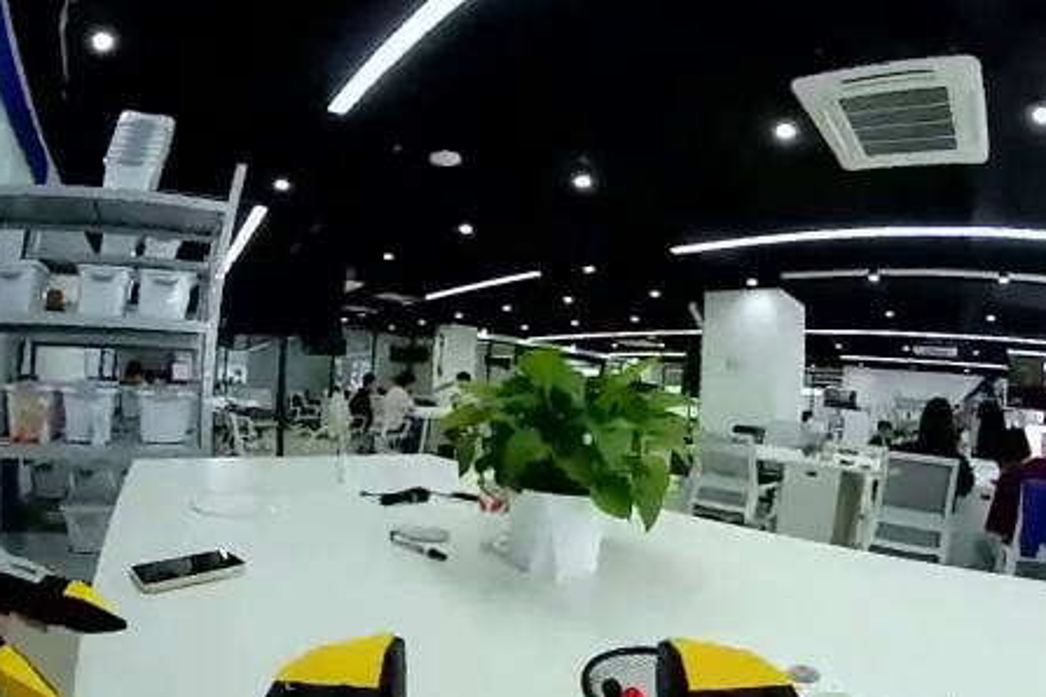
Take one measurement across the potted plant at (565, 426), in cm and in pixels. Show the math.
Real size ≈ 25.4 cm
Opposite edges: (524, 352), (615, 515)
Size in the image = √((615 − 524)² + (515 − 352)²) = 187 px
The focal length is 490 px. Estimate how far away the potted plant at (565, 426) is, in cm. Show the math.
Depth = focal length × real size / size in the image = 490 × 25.4 / 187 = 66.6 cm
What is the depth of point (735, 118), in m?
2.327
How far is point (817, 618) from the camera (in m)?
0.528
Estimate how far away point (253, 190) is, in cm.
356.2
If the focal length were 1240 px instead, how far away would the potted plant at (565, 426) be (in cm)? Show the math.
Depth = focal length × real size / size in the image = 1240 × 25.4 / 187 = 168.4 cm
